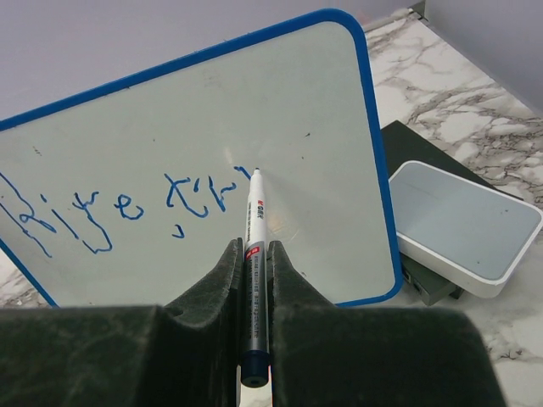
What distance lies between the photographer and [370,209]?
0.22m

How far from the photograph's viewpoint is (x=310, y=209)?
0.737ft

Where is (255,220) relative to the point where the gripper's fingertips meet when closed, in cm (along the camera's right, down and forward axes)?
(-0.3, -1.3, 0.7)

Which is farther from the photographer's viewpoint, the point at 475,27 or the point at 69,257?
the point at 475,27

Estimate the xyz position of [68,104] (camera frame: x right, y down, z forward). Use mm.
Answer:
(-126, -62, 201)

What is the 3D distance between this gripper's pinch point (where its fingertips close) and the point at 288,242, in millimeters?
93

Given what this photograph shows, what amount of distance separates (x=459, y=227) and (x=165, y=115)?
0.21 meters

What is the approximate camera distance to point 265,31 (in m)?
0.17

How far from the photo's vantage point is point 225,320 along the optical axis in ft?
0.24

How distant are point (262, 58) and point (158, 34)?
440 mm

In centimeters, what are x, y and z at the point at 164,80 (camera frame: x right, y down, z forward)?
(-6.3, -7.2, 18.9)

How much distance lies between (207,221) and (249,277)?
12.6cm

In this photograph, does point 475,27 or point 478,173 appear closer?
point 478,173

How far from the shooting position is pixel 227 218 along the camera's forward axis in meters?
0.23

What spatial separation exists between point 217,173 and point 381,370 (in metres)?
0.20

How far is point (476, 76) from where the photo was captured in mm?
414

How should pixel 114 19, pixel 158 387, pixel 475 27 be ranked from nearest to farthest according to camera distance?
pixel 158 387 → pixel 475 27 → pixel 114 19

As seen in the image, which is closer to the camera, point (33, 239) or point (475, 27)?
point (33, 239)

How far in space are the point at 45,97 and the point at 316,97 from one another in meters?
0.58

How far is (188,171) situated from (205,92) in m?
0.05

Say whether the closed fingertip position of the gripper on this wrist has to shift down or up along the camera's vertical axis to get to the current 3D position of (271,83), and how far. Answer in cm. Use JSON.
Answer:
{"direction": "up", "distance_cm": 8.8}

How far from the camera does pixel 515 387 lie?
0.733ft

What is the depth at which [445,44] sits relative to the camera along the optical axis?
18.57 inches

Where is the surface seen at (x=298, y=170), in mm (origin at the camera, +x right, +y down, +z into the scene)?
(15, -23, 211)

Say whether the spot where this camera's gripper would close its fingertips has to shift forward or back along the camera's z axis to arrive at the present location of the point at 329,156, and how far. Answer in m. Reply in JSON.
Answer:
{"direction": "forward", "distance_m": 0.056}

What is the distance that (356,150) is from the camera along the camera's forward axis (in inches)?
7.93

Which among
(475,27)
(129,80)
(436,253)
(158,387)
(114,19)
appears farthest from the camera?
(114,19)
